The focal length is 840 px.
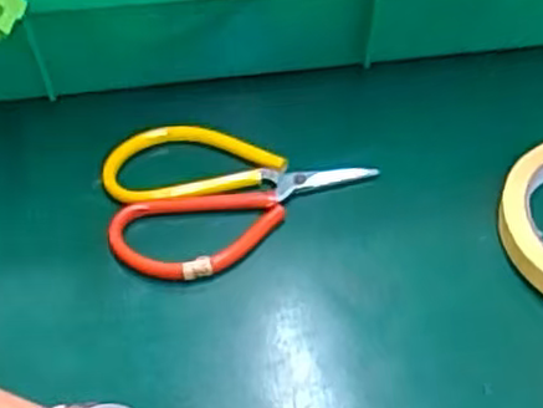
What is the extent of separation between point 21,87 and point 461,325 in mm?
224

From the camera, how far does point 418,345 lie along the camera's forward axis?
32.7 centimetres

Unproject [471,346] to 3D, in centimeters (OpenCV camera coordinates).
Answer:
(7.9, 5.6, 32.8)

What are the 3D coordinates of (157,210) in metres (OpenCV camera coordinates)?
(-0.049, 0.003, 0.365)

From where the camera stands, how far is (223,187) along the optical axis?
0.369 meters

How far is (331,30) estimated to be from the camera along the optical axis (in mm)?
391

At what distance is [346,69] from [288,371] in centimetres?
16.3

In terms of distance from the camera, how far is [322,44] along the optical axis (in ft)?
1.314

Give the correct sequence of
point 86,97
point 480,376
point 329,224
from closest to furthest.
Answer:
point 480,376 < point 329,224 < point 86,97

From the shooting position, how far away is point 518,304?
1.117 ft

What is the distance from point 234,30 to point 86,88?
75mm

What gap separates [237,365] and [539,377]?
0.117 metres

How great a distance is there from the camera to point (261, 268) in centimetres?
34.8

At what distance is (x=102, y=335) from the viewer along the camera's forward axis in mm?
336

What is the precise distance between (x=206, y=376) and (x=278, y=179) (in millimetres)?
95

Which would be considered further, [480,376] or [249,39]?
[249,39]

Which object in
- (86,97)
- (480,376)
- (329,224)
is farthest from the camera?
(86,97)

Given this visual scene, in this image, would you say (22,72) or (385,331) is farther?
(22,72)

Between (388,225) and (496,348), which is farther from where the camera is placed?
(388,225)

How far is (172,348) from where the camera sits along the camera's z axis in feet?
1.087

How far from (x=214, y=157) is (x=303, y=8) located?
77mm

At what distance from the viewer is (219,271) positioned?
13.62 inches

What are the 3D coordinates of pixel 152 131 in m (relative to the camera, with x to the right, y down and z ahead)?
(-0.054, -0.033, 0.389)
